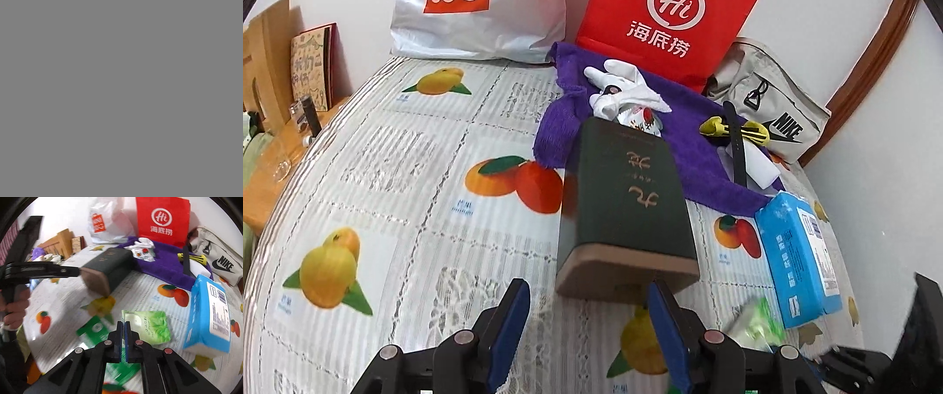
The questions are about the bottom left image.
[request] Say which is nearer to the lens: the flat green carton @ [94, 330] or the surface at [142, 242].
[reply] The flat green carton @ [94, 330], by the look of it.
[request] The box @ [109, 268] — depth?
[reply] 17.1 centimeters or so.
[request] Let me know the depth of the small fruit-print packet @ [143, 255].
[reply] It's roughly 27.0 centimeters from the lens.
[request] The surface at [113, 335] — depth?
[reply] The camera is 9.2 centimeters from the surface at [113, 335].
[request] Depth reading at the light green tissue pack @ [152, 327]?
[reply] Somewhere near 13.3 centimeters.
